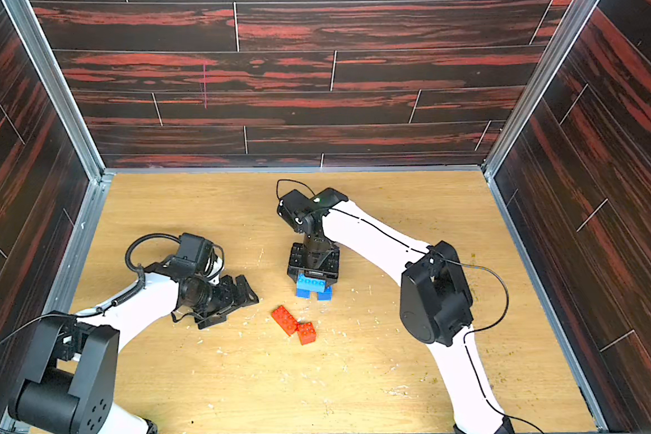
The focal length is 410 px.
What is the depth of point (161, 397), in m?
0.834
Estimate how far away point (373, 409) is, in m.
0.819
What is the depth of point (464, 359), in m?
0.606
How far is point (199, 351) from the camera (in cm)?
89.2
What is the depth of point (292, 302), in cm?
95.8
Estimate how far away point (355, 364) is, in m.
0.871
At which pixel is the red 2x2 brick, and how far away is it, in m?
(307, 333), 0.874 m
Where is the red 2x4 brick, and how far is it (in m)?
(287, 322), 0.910 m
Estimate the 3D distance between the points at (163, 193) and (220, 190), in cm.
16.3
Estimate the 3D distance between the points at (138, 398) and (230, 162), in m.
0.679
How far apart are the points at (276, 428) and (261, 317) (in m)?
0.230
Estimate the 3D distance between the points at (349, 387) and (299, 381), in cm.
10.3
